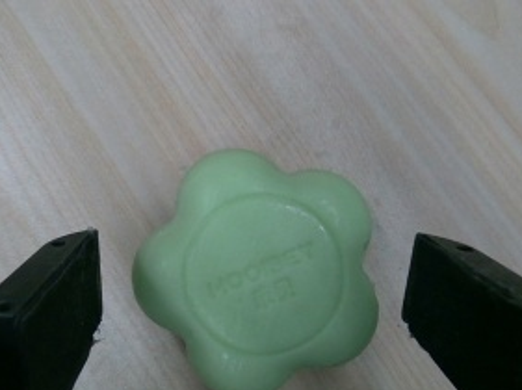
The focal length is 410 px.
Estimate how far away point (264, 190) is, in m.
0.100
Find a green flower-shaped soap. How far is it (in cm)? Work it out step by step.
Position in the image: (253, 283)
Edges: (187, 177), (345, 360)
Span in the image = sqrt((345 - 187)^2 + (360 - 177)^2) = 242 px
True span: about 6.1 cm
Depth = focal length * true span / span in the image = 410 * 6.1 / 242 = 10.3 cm
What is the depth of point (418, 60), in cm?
13.4
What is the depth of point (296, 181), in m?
0.103
